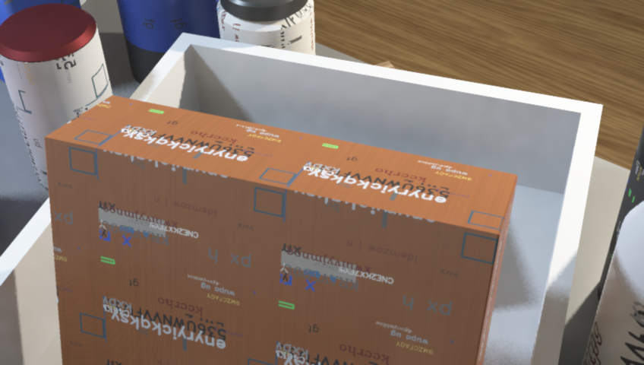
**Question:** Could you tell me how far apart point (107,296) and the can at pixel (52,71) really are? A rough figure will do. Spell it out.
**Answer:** one hundred eighty-six millimetres

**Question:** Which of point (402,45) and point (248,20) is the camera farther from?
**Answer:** point (402,45)

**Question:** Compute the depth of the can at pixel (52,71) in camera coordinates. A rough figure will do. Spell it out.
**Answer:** five hundred fifty-eight millimetres

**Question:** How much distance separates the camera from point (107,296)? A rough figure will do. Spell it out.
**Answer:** four hundred thirty-six millimetres

